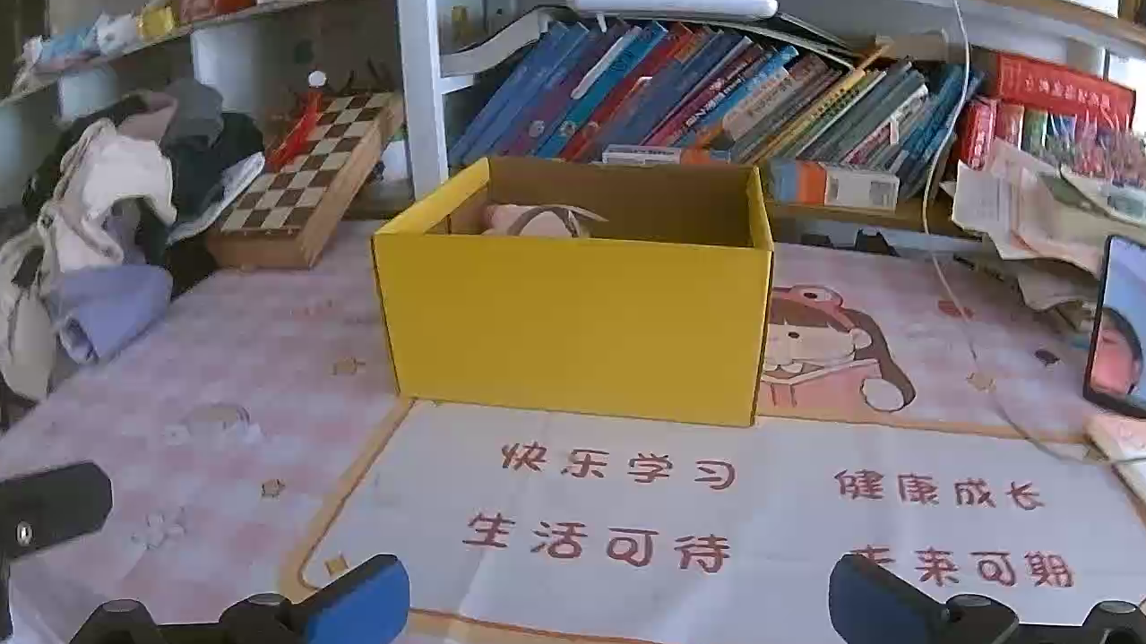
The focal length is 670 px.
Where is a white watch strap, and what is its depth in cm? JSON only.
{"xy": [563, 216], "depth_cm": 55.4}
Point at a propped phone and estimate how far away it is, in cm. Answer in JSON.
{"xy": [1132, 325], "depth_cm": 43.6}
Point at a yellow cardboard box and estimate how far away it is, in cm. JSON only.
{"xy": [581, 325], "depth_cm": 38.9}
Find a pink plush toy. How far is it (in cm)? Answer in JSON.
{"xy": [509, 216], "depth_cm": 53.1}
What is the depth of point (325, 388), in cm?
45.4
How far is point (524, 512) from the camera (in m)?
0.350
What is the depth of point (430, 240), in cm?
37.3
